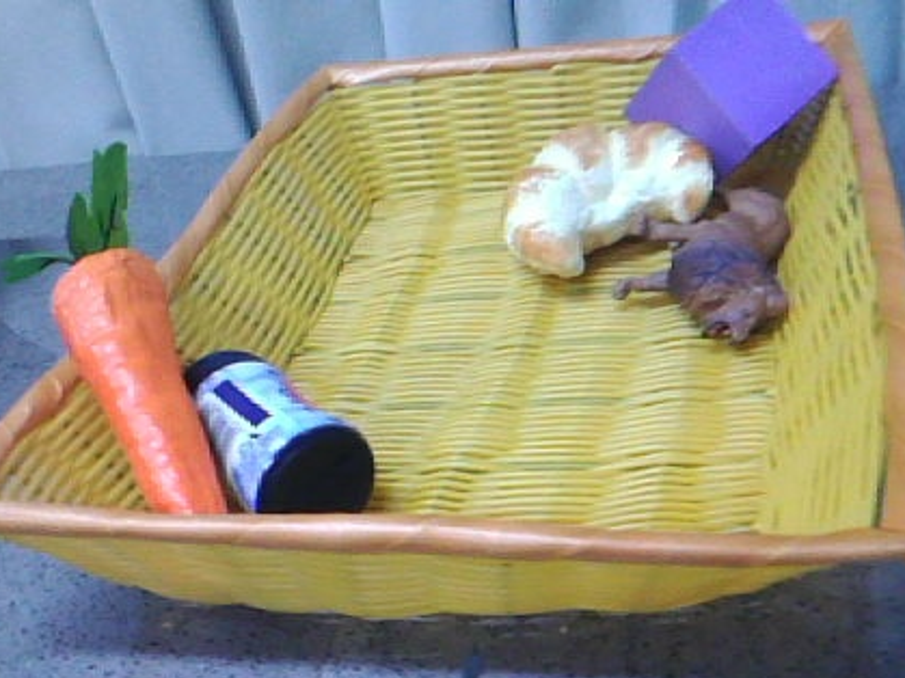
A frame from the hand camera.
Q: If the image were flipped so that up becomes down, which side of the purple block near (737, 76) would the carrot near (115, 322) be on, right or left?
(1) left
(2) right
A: (1) left
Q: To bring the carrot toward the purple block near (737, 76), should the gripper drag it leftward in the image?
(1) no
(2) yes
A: (1) no
